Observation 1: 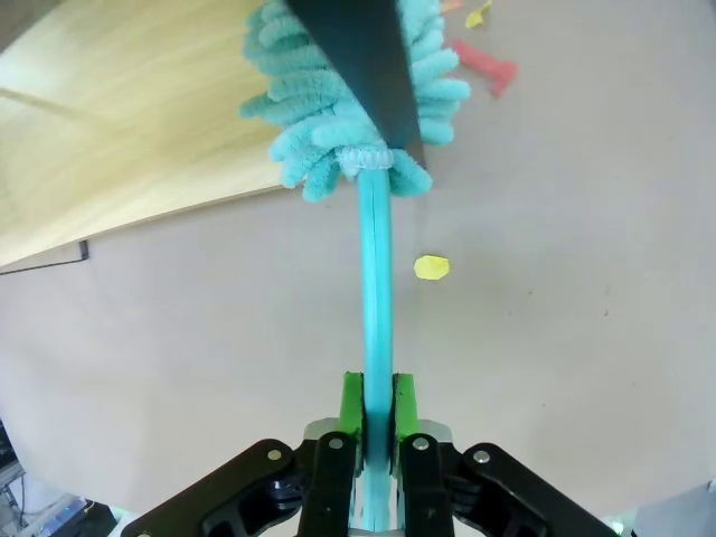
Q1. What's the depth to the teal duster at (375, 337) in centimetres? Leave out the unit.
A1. 12.5

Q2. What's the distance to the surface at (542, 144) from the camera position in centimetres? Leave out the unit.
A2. 29.5

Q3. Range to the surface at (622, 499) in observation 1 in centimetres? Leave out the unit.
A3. 31.7

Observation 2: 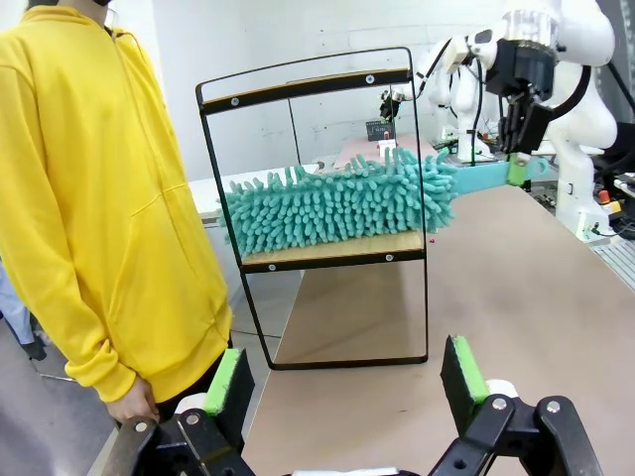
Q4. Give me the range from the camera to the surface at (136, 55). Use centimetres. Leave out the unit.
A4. 51.9

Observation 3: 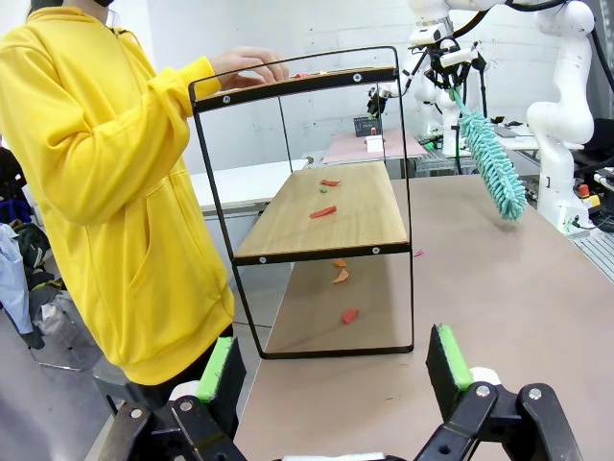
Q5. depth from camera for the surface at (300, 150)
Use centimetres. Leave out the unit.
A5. 350.3

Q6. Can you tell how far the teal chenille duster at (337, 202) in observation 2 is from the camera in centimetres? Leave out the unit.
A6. 37.1

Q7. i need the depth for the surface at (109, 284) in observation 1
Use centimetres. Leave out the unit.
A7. 46.5

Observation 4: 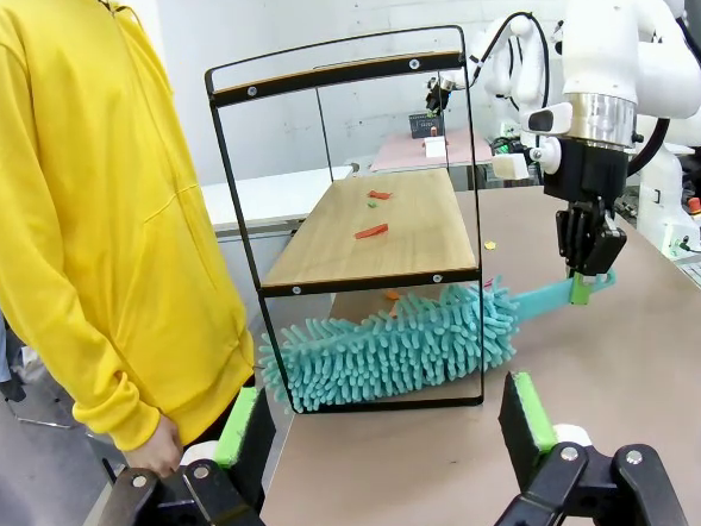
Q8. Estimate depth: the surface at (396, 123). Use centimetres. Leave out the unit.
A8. 337.6

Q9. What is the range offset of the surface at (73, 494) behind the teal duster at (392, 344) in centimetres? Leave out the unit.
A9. 93.5

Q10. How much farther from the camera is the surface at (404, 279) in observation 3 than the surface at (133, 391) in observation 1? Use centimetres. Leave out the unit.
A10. 9.5

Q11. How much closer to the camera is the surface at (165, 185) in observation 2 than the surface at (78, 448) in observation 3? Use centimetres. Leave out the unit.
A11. 62.9

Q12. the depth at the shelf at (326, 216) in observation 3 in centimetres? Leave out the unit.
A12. 46.3

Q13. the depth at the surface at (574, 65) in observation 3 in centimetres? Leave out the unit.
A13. 63.9

